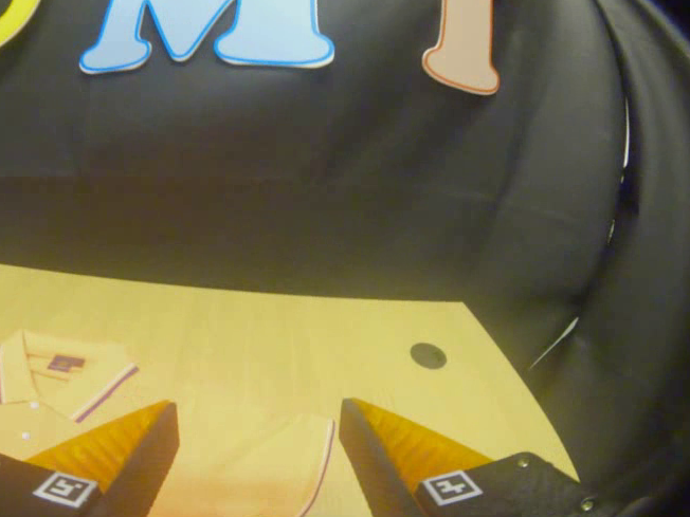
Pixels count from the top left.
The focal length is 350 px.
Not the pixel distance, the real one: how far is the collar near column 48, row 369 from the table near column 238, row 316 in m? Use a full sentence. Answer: The estimated distance from the table near column 238, row 316 to the collar near column 48, row 369 is 0.248 metres.
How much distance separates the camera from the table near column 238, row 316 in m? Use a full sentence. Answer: The table near column 238, row 316 lies at roughly 0.415 metres from the camera.
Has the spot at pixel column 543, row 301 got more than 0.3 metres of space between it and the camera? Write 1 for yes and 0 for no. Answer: 1
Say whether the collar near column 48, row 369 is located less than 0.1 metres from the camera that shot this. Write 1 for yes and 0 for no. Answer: 0
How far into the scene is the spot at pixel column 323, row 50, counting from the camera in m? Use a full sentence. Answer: Seen from the camera, the spot at pixel column 323, row 50 lies at a depth of 0.371 metres.
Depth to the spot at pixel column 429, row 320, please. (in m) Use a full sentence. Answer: The image puts the spot at pixel column 429, row 320 at a depth of 0.502 metres.
